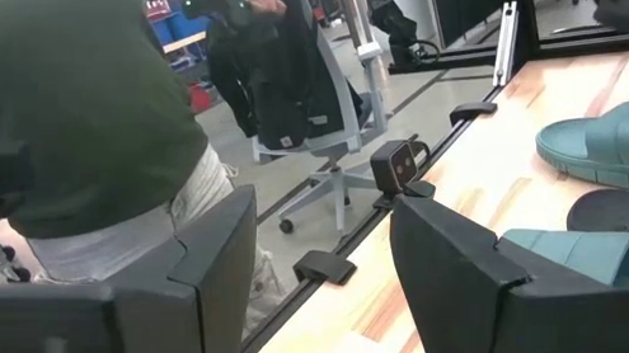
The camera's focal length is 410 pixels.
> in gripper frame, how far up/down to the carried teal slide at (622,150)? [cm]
8.2 cm down
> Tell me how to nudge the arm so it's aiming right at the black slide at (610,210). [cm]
26.2 cm to the right, 12.6 cm down
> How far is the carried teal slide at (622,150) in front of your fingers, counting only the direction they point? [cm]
22.1 cm
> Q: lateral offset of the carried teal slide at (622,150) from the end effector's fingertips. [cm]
27.7 cm to the right
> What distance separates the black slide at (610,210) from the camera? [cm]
33.7 cm
